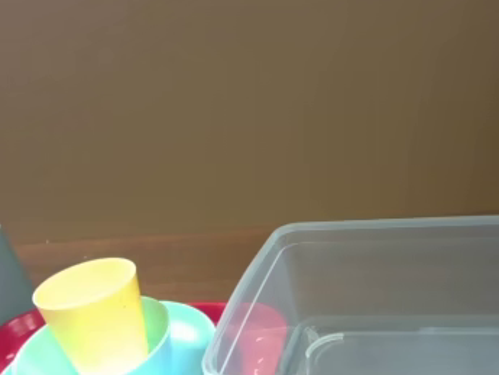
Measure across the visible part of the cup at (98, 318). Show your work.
True span ≈ 6.6 cm
Endpoints: (57, 341), (139, 297)
Span in the image = sqrt((139 - 57)^2 + (341 - 297)^2) = 93 px
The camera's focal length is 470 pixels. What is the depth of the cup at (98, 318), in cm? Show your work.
Distance = focal length * true span / span in the image = 470 * 6.6 / 93 = 33.4 cm
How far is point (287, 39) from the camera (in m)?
0.53
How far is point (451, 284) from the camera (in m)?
0.37
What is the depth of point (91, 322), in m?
0.34
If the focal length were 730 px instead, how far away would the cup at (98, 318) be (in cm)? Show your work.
Distance = focal length * true span / span in the image = 730 * 6.6 / 93 = 51.8 cm
